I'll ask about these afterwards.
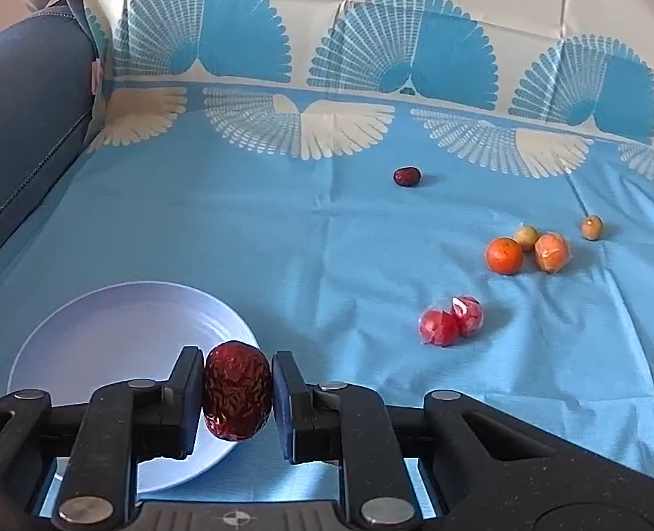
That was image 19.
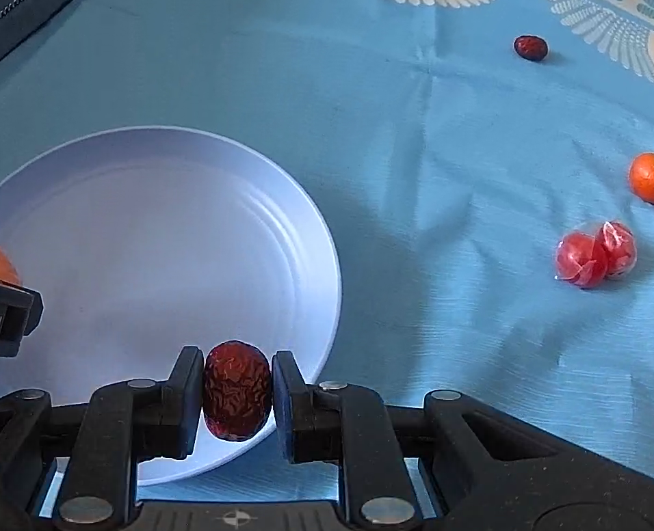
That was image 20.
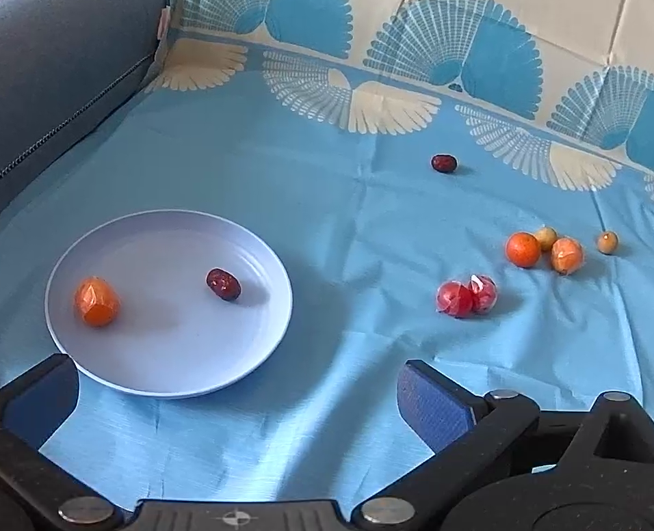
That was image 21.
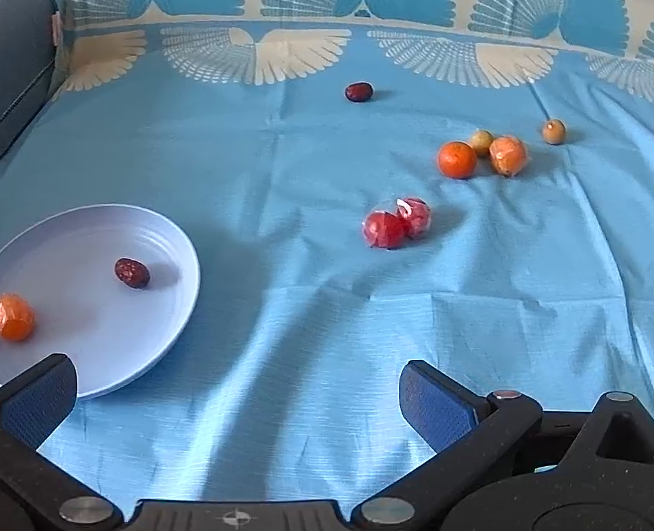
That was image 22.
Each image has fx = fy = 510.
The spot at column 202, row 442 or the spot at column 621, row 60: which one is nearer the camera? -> The spot at column 202, row 442.
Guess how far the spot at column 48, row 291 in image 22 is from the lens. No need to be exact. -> Roughly 377 mm from the viewpoint.
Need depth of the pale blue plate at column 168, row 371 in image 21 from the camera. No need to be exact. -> About 358 mm from the camera.
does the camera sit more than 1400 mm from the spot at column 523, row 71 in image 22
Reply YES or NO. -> NO
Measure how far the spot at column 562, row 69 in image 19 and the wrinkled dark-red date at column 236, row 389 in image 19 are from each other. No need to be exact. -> Somewhere around 727 mm.
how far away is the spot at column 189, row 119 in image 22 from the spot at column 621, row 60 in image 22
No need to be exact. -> Estimated: 610 mm.
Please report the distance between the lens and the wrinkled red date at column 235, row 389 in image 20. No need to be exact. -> It's 126 mm away.
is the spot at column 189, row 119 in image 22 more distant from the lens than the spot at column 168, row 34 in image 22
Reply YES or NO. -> NO
